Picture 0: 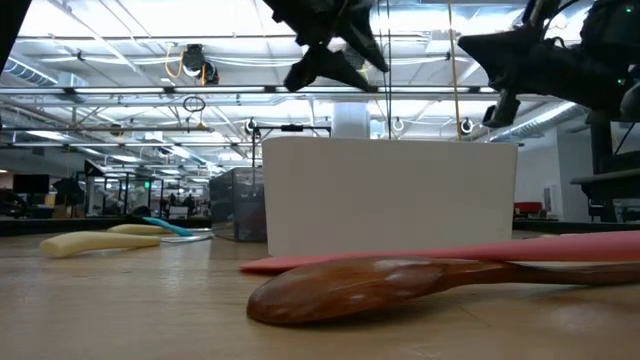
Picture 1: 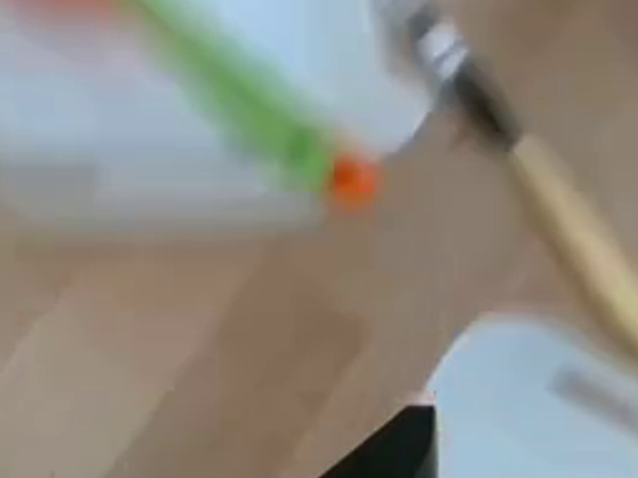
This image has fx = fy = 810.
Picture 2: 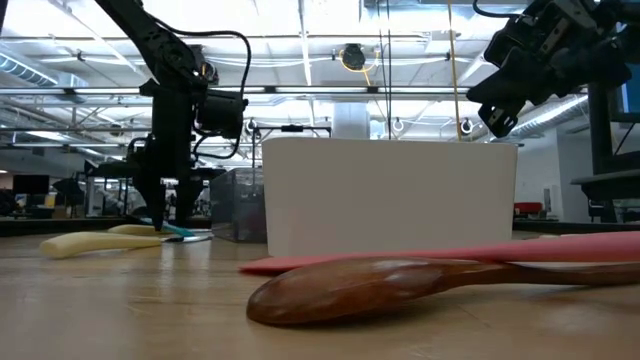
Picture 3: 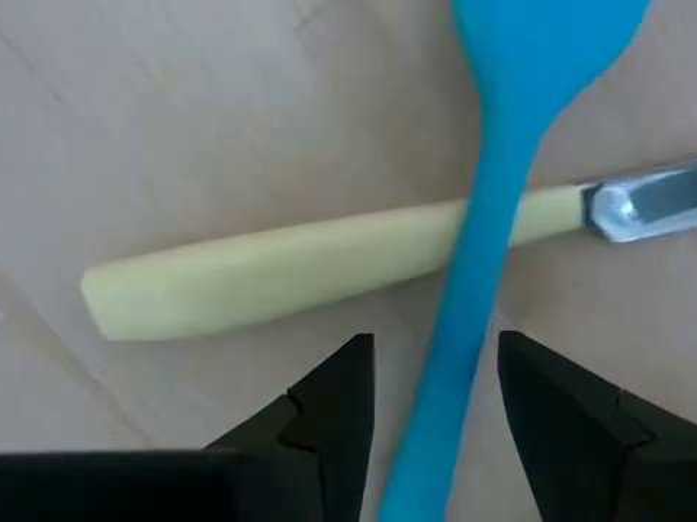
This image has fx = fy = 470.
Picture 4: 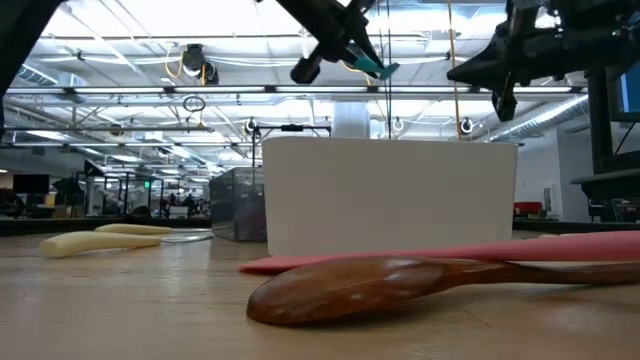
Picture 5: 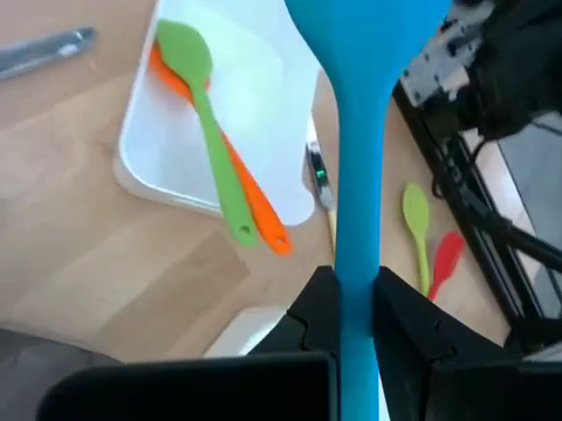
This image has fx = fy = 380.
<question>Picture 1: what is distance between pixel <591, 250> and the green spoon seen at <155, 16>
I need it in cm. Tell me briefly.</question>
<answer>Straight line: 19.5 cm.</answer>
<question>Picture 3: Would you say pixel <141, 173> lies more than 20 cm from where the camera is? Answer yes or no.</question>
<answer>No.</answer>
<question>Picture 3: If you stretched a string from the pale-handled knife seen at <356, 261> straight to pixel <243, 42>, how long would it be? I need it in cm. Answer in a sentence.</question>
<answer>I'd say 5.2 cm.</answer>
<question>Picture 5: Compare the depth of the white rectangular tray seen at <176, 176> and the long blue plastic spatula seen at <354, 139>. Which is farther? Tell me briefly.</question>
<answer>Farther: the white rectangular tray</answer>
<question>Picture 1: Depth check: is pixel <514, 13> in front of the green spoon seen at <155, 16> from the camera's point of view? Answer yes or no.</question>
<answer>No.</answer>
